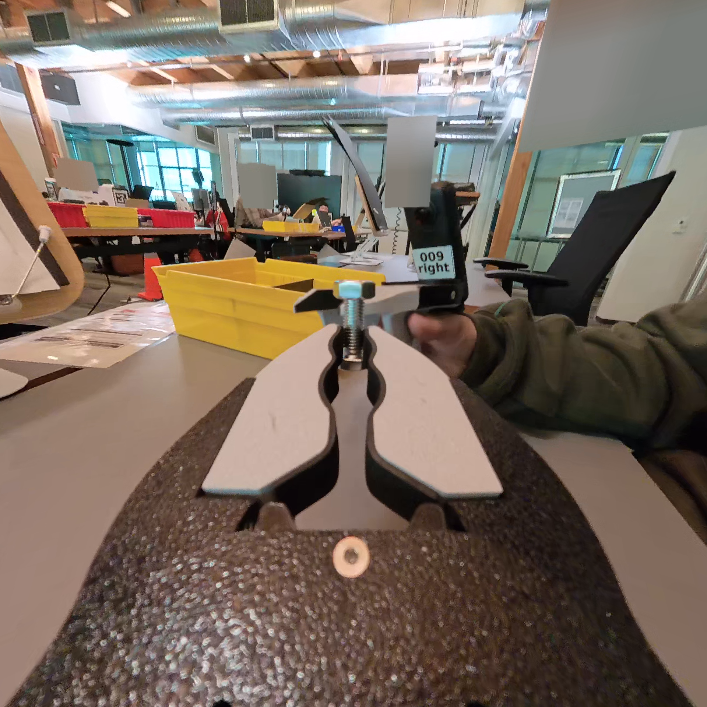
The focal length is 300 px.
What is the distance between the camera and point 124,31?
334.0 centimetres

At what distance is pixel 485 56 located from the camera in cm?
395.0

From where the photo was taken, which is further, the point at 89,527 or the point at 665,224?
the point at 665,224

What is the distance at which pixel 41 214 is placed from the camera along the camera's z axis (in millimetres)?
290

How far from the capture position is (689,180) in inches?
111.39

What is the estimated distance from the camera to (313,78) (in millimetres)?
4748

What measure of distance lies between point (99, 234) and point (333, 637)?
192.6 cm

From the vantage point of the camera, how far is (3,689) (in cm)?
11.8

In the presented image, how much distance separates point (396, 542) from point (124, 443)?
10.98 inches

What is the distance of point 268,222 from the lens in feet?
10.677

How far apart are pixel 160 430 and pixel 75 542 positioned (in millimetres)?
101

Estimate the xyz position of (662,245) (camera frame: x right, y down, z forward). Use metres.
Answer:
(3.163, -1.101, 3.031)

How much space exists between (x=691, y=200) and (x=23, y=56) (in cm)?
797.6

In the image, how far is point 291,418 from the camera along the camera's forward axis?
0.080 metres

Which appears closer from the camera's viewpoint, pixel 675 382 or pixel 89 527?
pixel 89 527

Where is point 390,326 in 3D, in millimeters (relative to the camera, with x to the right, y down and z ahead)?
(24, -18, 195)

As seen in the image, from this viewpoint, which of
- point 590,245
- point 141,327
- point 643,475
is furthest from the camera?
point 590,245

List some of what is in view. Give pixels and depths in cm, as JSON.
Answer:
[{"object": "yellow bin", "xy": [244, 306], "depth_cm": 37.8}, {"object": "black office chair", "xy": [597, 260], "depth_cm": 99.0}, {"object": "silver hex bolt", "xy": [352, 317], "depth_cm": 13.0}, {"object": "grey table", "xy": [95, 413], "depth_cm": 27.8}, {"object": "olive sleeve", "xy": [574, 375], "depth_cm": 28.7}]
